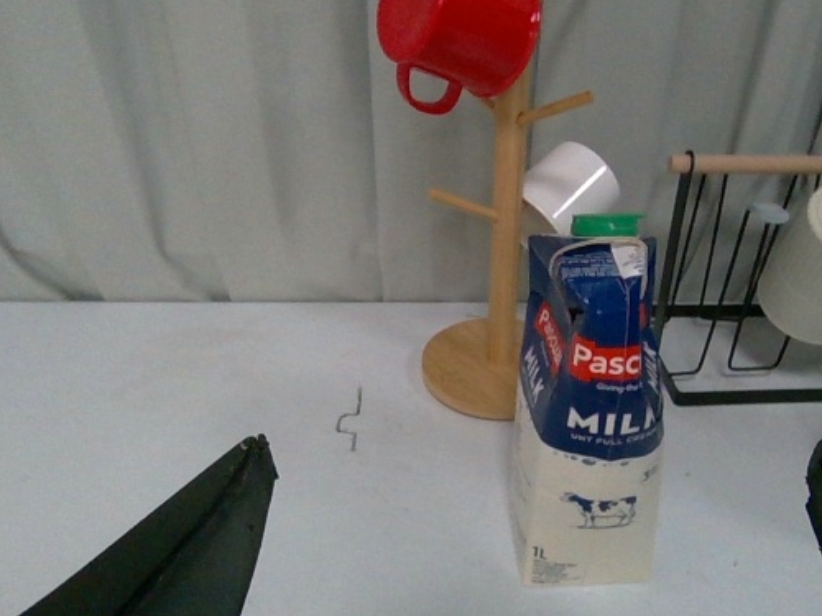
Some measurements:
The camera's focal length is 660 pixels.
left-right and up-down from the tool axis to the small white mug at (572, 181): right by 7 centimeters and down by 9 centimeters
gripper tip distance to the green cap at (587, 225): 21 centimeters
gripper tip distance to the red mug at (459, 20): 30 centimeters
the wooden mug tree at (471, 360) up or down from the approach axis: down
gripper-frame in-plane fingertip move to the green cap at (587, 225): right by 4 centimeters and down by 5 centimeters
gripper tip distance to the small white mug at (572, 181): 39 centimeters
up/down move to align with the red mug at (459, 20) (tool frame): up by 3 centimeters
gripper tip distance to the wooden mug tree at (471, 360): 43 centimeters
